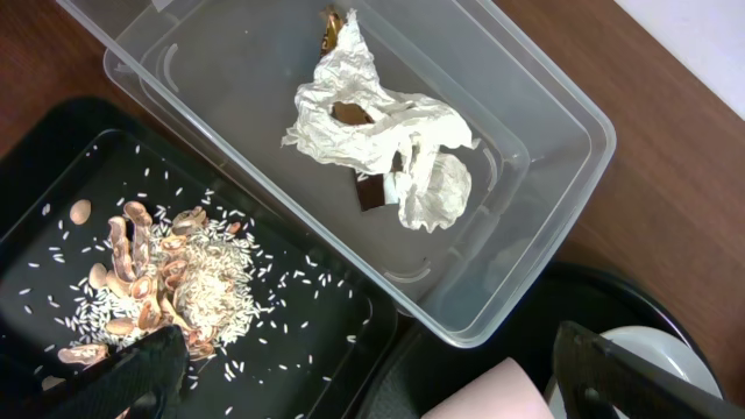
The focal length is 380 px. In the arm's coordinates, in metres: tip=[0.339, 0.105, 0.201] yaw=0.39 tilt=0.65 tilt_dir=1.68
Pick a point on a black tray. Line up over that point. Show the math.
Black tray: pixel (76, 162)
Spot straight below the gripper: (316, 294)
Error right in the image ≈ -0.178 m
Error up in the image ≈ 0.094 m
Image right, in the arm's axes = (cos(yaw), sin(yaw)) = (cos(0.39), sin(0.39)) = (0.925, 0.380)
Image up, in the arm's axes = (-sin(yaw), cos(yaw)) = (-0.380, 0.925)
Move = error right × image right + error up × image up = -0.178 × (0.925, 0.380) + 0.094 × (-0.380, 0.925) = (-0.200, 0.019) m
New position = tip + move = (0.339, 0.105) + (-0.200, 0.019) = (0.139, 0.124) m
Distance to move = √((-0.200)² + 0.019²) = 0.201 m
Already lined up (within 0.02 m)? 0.201 ≥ 0.02, so no
